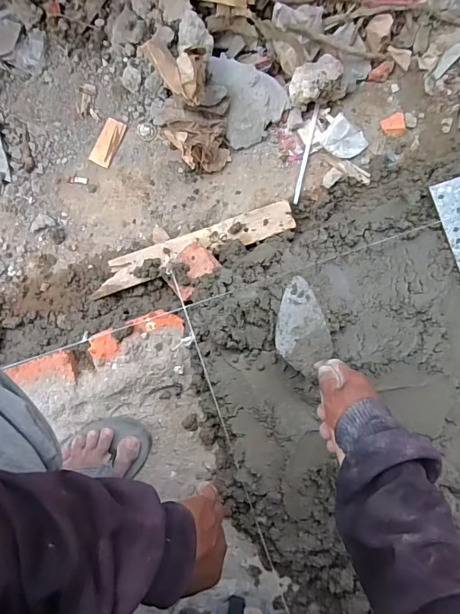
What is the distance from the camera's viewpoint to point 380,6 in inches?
27.18

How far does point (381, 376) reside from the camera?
1.905ft

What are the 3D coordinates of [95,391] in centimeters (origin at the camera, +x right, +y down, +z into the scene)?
(-20.0, 12.5, 58.8)

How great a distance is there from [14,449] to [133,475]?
317 millimetres

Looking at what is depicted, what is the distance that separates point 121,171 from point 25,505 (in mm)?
579

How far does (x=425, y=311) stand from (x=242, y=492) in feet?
1.231

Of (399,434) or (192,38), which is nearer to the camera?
(399,434)

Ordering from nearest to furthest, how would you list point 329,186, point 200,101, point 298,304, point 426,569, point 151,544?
point 151,544
point 426,569
point 298,304
point 200,101
point 329,186

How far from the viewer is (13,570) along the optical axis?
23.3 cm

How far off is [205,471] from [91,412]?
0.637 ft

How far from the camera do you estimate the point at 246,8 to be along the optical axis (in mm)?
614

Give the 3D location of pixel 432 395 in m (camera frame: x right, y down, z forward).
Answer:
(0.299, 0.130, 0.586)

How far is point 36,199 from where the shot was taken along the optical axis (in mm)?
680

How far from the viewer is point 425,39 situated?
733 millimetres

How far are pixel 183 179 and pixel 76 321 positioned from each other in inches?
12.18

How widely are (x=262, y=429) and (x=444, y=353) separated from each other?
0.962ft

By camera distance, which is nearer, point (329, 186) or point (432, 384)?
point (432, 384)

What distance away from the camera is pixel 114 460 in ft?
1.869

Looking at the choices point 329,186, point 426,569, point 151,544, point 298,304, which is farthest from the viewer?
point 329,186

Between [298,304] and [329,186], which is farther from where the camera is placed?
[329,186]

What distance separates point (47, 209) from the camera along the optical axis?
2.238ft

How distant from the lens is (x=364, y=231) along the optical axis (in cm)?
59.8

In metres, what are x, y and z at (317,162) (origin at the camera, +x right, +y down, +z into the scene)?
(0.162, -0.266, 0.731)
